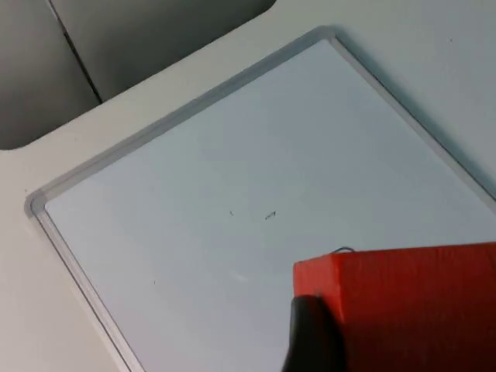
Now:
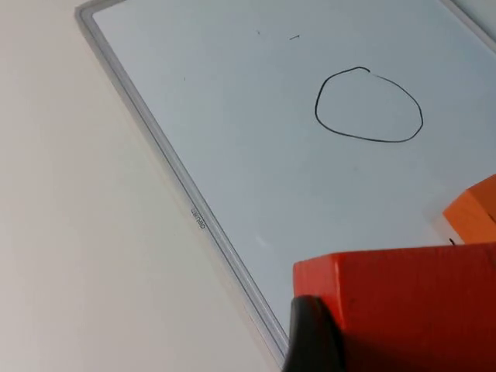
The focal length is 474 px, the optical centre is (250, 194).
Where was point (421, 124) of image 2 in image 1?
hidden
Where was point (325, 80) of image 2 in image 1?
hidden
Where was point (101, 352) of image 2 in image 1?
out of view
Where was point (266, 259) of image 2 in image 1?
out of view
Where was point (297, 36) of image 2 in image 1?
[275, 217]
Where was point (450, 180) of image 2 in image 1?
out of view
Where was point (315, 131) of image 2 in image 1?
hidden
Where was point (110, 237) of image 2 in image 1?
out of view
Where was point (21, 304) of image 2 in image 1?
out of view
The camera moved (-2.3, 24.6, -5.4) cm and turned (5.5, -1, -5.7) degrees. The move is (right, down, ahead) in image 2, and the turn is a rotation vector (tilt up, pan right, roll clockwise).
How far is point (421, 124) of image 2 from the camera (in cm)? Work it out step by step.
Match in image 1: hidden, so can't triangulate
Depth ≈ 48.0 cm
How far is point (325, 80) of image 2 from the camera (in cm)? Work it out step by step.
Match in image 1: hidden, so can't triangulate
Depth ≈ 50.0 cm
